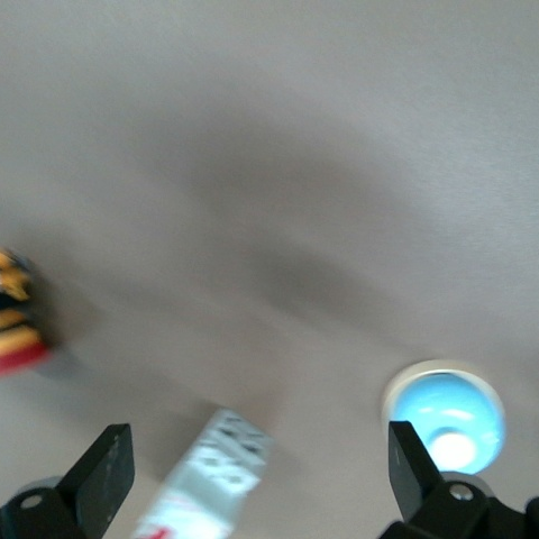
For the tool tip to get to the breaker near 207,473, move it 3 cm to the left, 6 cm down and 8 cm forward.
